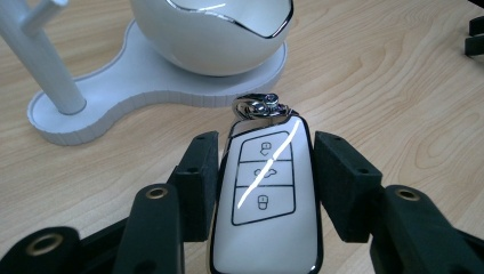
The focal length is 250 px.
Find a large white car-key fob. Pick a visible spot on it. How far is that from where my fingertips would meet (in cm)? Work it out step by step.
Where the fingertips would meet: at (263, 153), depth ≈ 11.4 cm
Large white car-key fob: at (266, 241), depth ≈ 7.9 cm
Ahead = object depth - fingertip depth = 7.9 - 11.4 = -3.5 cm
Right of the fingertips ≈ -0.2 cm
Down from the fingertips ≈ 2.6 cm
Straight-line distance = √(ahead² + right² + down²) = √((-3.5)² + (-0.2)² + 2.6²) = 4.4 cm
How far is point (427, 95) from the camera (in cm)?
27.9
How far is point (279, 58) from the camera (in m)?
0.260
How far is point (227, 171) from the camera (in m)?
0.101
